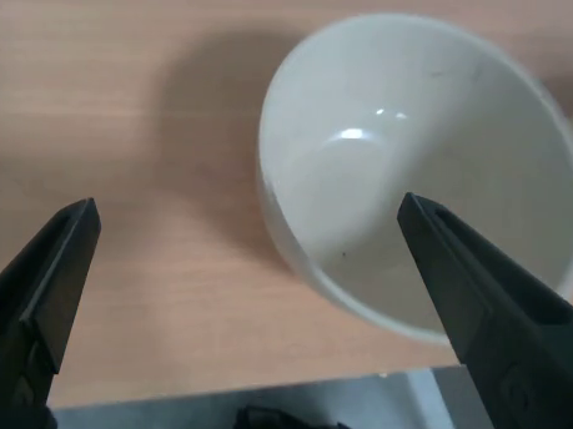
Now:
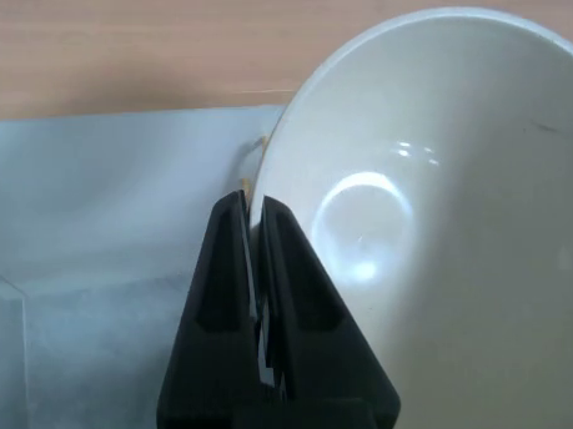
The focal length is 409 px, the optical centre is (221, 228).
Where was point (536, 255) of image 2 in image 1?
out of view
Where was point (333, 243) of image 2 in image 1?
out of view
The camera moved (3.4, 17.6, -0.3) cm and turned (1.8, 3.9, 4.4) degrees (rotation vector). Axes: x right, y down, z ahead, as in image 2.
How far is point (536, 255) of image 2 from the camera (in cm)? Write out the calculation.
Same point in image 1: out of view, so can't triangulate
Depth ≈ 16.9 cm
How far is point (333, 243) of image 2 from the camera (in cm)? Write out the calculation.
Same point in image 1: out of view, so can't triangulate
Depth ≈ 18.3 cm
